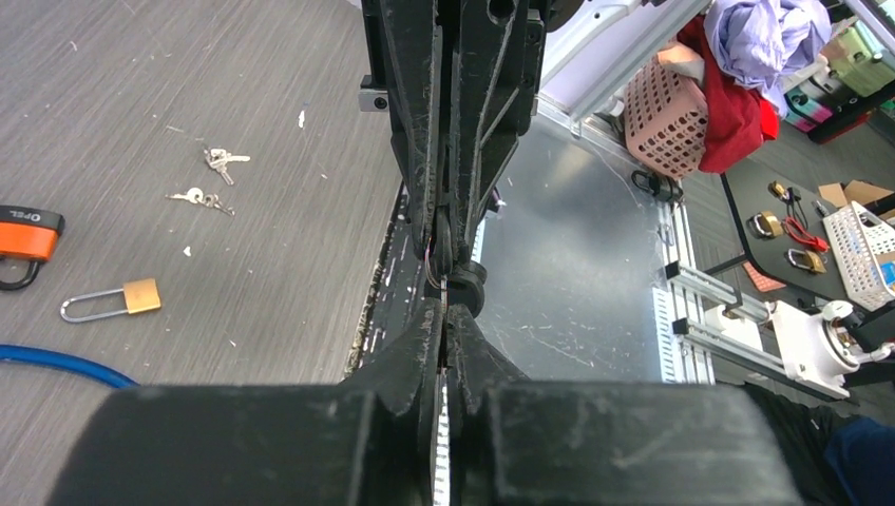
Query: Left or right of the gripper: the orange-and-black padlock at pixel (32, 227)?
Result: left
Query: Given the gripper's current pointing direction, how far ahead of the fingertips is the orange-and-black padlock at pixel (32, 227)?
Result: approximately 188 millimeters
